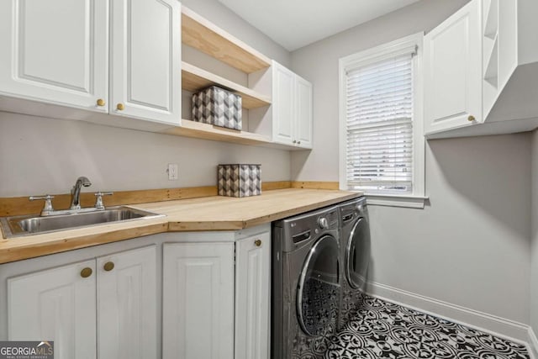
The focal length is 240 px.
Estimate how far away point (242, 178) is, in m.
2.041
